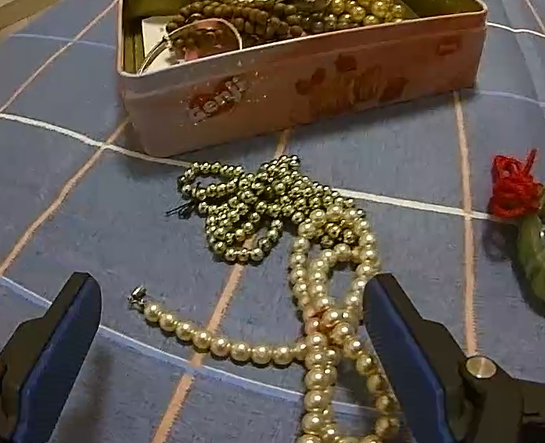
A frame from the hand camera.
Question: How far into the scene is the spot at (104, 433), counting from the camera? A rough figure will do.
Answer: 0.12 meters

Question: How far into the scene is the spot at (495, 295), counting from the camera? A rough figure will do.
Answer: 0.15 meters

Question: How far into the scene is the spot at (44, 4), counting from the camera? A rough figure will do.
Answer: 1.80 meters

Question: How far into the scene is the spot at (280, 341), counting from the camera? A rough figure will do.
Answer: 0.14 meters

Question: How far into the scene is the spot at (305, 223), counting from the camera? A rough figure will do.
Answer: 0.17 meters

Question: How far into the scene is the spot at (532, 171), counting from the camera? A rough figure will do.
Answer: 0.19 meters

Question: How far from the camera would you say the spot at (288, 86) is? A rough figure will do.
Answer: 0.19 meters

